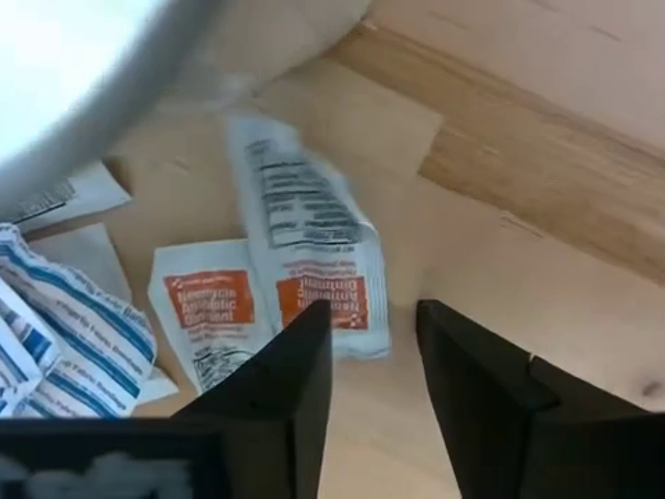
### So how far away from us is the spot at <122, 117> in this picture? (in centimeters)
9.7 centimeters.

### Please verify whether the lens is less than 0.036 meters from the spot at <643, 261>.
No.

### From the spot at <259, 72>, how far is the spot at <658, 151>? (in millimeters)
77 millimeters.

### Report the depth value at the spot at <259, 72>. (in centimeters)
8.8 centimeters.

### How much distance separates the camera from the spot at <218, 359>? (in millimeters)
112 millimeters.

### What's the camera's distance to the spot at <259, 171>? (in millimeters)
94 millimeters.

